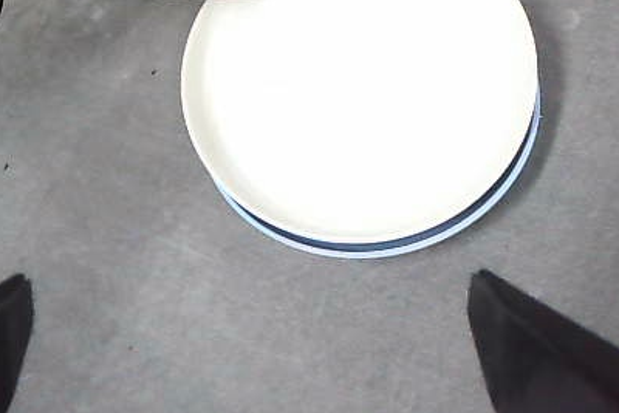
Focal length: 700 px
> Compute the lateral displacement of the white plate @ [359, 98] from the center of the fingertips. Report lengths in cm. Format: JSON Count right as positive.
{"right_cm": 7}
> Determine if the end effector, advanced 21 centimetres along its pointing direction, would still be short of the white plate @ [359, 98]. Format: JSON
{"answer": true}
